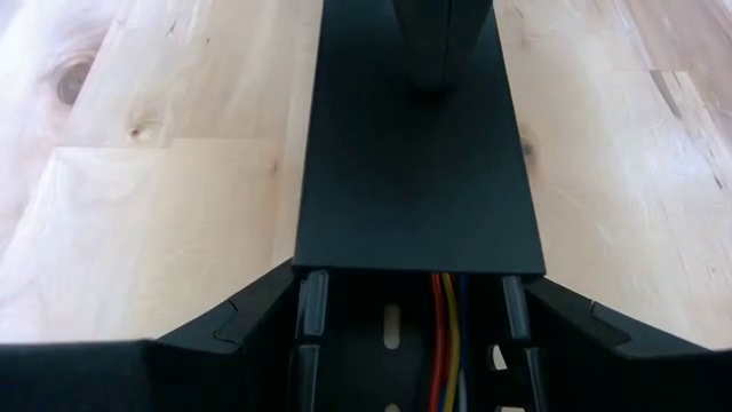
Q1. which one closer to camera, the flat black lid at (418, 172) or the point at (61, 306)? If something is missing from the image, reply n/a.
A1. The flat black lid at (418, 172)

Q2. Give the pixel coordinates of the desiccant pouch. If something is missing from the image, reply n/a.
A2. n/a

